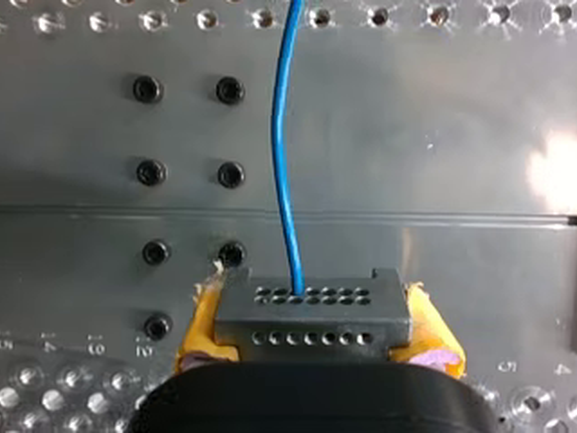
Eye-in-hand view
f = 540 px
### Which object, pixel 309,318 or pixel 381,89, has more distance to the camera? Tell me briefly.
Pixel 381,89 is further.

### If I'm looking through this camera, how far away is the dark connector at 312,313? Tell me briefly.
118 mm, roughly.

### Which is closer to where the photo was taken from, pixel 568,101 or pixel 0,401? Tell me briefly.
It looks like pixel 568,101 is nearer.

